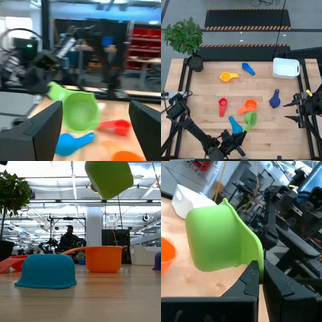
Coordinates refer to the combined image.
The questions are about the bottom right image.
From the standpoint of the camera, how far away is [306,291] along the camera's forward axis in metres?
0.060

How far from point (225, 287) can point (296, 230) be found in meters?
0.244

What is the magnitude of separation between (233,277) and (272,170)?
5.302m

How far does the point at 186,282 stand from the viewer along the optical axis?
0.330 m

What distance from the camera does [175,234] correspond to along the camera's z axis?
0.454 m

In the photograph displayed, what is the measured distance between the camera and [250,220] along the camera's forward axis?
16.683 feet

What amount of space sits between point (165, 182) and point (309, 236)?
3.945m

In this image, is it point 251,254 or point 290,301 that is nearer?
point 290,301

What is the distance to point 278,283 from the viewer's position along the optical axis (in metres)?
0.069

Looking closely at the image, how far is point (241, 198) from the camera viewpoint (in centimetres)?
478.1

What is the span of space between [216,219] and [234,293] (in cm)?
8.1

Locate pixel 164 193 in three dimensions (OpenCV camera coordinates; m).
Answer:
(-0.323, -0.201, 0.617)

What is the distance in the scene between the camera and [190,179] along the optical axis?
499.8 cm

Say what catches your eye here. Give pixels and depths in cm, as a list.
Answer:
- green bowl [217, 235]: 12.5 cm

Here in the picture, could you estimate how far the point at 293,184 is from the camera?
1.038 meters

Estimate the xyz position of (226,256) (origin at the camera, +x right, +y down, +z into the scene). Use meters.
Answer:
(-0.013, 0.013, 0.130)

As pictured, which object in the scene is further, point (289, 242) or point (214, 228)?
point (289, 242)

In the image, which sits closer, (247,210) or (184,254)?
(184,254)
